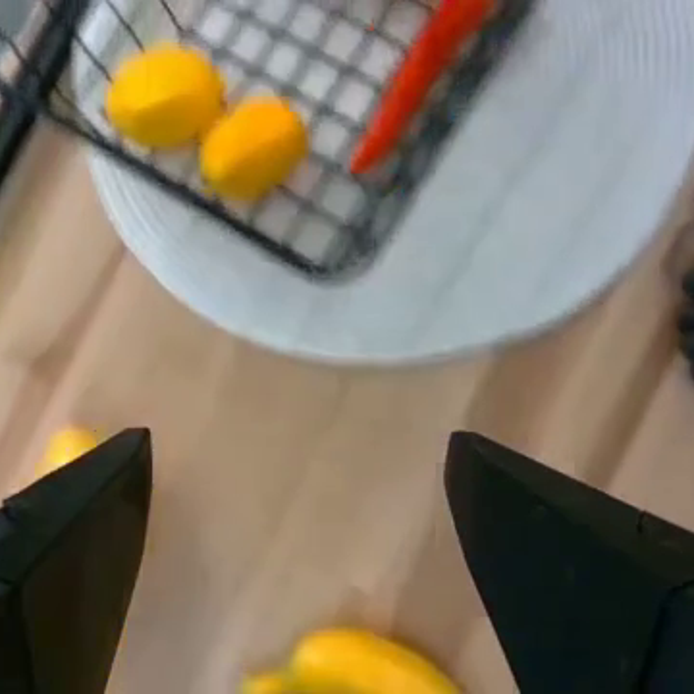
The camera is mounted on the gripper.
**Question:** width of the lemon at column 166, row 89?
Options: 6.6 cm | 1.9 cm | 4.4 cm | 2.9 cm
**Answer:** 6.6 cm

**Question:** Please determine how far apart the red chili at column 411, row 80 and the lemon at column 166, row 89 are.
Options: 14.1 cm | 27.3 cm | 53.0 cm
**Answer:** 14.1 cm

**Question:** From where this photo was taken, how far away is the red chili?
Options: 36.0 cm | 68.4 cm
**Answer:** 36.0 cm

